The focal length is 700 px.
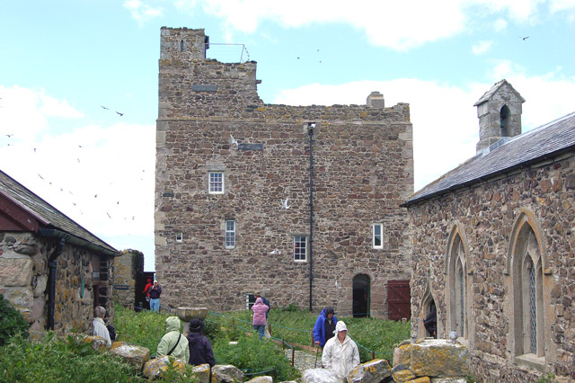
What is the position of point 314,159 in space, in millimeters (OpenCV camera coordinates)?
(1059, -1275, 27828)

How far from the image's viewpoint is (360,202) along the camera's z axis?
91.1 ft

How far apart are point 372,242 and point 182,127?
8.80 m

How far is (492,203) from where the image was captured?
538 inches

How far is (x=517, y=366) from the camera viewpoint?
12.5m

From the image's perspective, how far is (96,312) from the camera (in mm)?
13805

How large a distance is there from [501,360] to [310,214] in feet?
48.7

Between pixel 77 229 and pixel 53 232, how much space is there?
14.6 feet

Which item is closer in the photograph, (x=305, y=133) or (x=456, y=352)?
(x=456, y=352)

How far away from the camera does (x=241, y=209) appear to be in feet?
89.8

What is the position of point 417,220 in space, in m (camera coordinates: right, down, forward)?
(3.50, 0.79, 18.75)

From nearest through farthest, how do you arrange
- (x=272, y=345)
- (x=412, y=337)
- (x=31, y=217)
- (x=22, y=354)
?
1. (x=22, y=354)
2. (x=31, y=217)
3. (x=272, y=345)
4. (x=412, y=337)

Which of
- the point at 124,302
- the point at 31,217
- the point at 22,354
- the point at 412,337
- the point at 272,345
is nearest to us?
the point at 22,354

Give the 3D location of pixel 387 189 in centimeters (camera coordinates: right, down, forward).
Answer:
(402, -9, 2797)

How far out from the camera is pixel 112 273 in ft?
57.1

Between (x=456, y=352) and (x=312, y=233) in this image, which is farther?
(x=312, y=233)

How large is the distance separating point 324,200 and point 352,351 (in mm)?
17234

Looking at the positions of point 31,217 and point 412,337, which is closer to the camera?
point 31,217

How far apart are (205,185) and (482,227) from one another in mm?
14971

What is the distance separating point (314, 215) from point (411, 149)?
4.80m

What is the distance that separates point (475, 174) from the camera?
1480 centimetres

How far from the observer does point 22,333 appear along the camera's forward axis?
958 centimetres

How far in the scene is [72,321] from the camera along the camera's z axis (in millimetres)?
12391
